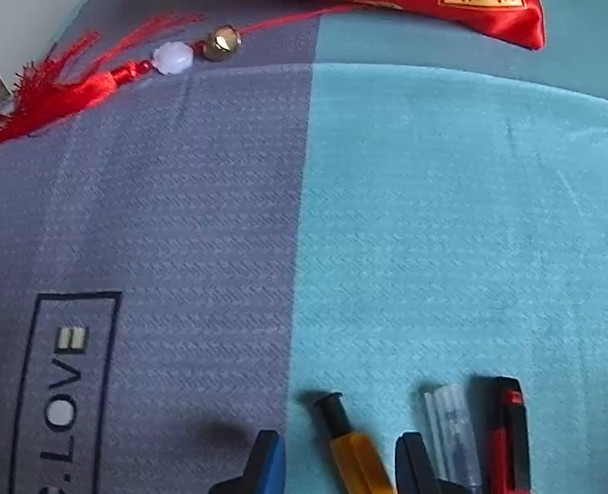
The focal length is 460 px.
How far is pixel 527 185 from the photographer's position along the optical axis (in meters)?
0.17

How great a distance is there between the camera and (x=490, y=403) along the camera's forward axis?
0.419ft

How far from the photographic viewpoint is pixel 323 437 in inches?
5.00

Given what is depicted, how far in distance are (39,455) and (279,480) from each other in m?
0.09

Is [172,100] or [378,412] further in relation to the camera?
[172,100]

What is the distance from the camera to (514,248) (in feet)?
0.50

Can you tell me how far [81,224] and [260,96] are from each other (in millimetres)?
92

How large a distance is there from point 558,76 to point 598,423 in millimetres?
173

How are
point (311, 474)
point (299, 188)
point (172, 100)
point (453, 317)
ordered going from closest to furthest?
point (311, 474) < point (453, 317) < point (299, 188) < point (172, 100)

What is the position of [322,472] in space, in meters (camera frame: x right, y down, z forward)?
(0.005, 0.066, 0.122)

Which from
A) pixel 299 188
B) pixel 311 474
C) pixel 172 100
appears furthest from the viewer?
pixel 172 100

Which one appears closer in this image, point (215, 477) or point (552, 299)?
point (215, 477)

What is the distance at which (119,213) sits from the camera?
170mm

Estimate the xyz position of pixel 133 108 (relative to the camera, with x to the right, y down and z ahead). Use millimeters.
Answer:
(-80, -67, 197)

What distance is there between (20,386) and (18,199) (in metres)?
0.09

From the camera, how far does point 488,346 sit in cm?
13.7

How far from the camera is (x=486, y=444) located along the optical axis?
0.395ft

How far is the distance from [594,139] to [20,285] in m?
0.26

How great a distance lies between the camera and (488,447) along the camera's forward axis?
120 mm

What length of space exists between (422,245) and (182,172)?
0.316 feet

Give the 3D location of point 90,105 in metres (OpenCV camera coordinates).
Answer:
(-0.106, -0.073, 0.201)

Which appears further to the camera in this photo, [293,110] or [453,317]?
[293,110]

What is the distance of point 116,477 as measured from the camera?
123 mm
